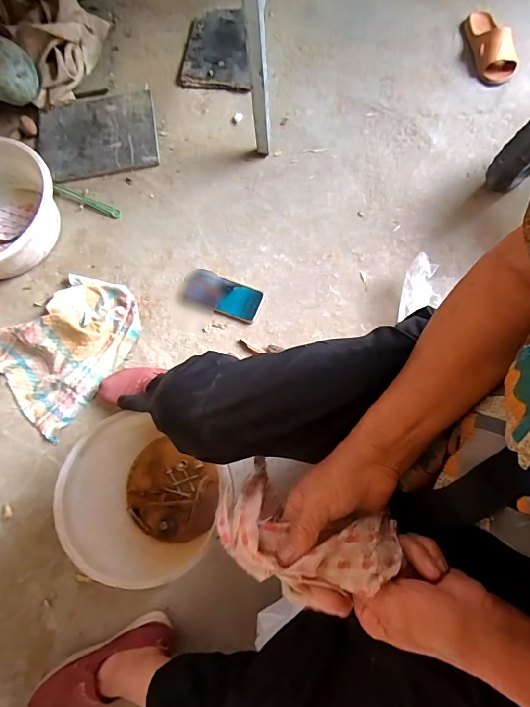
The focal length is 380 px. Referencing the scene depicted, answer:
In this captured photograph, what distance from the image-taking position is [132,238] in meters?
0.870

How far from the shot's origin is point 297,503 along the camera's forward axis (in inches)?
12.67

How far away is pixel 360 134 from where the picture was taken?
95.3 cm

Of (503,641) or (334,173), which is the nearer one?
(503,641)

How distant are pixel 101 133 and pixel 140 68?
0.238 metres

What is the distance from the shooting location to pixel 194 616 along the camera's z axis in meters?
0.636

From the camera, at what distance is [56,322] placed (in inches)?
29.91

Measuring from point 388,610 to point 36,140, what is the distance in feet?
3.844

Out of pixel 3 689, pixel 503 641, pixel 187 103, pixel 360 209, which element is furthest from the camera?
pixel 187 103

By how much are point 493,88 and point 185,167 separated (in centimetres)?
81.4

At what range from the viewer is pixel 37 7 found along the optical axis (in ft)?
3.138

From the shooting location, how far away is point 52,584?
65.7 centimetres

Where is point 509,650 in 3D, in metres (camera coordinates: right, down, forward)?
(0.154, 0.187, 0.242)

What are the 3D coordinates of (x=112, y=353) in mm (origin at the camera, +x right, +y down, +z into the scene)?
(-314, 0, 789)

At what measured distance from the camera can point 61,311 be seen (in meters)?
0.773

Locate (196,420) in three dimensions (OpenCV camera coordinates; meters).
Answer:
(-0.062, 0.060, 0.347)

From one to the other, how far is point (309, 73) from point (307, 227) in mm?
496

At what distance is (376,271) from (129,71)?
84.2 centimetres

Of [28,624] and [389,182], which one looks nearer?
[28,624]

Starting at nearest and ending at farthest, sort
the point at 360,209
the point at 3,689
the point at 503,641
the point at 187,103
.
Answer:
the point at 503,641 → the point at 3,689 → the point at 360,209 → the point at 187,103

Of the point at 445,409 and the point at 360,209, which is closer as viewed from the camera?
the point at 445,409

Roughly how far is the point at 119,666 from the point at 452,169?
1156 millimetres

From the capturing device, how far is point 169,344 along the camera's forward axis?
0.794m
